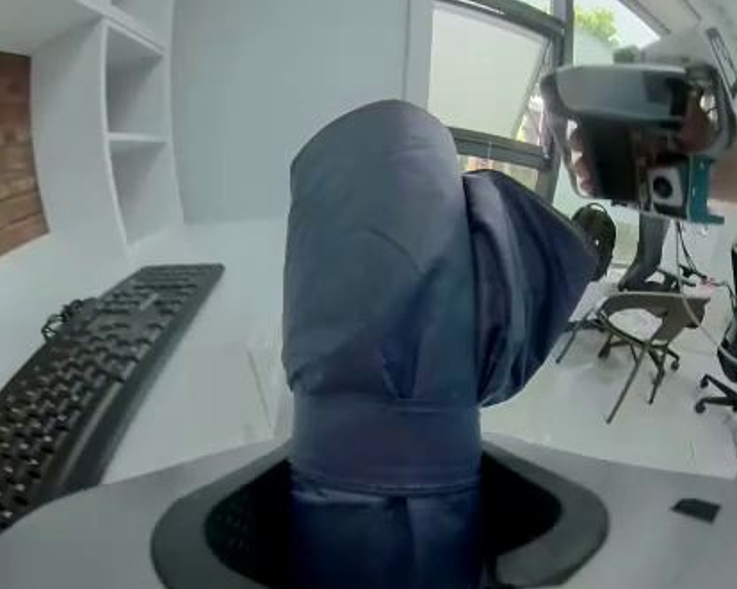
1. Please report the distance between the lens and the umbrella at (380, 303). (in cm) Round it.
Close to 8 centimetres.
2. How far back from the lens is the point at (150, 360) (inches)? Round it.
Roughly 8 inches from the viewpoint.
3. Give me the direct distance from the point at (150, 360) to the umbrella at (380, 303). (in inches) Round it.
Somewhere around 9 inches.
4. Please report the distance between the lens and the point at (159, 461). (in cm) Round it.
The camera is 13 centimetres from the point at (159, 461).
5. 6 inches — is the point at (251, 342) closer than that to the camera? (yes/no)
No
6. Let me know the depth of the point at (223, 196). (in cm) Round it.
98 centimetres or so.
